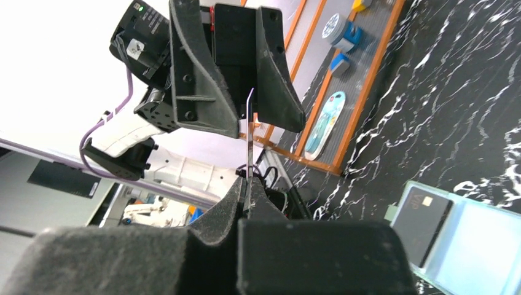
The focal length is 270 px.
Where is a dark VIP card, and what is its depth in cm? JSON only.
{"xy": [424, 212], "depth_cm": 32.0}
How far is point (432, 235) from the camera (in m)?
0.303
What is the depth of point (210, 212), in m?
0.091
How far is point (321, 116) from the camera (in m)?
0.616
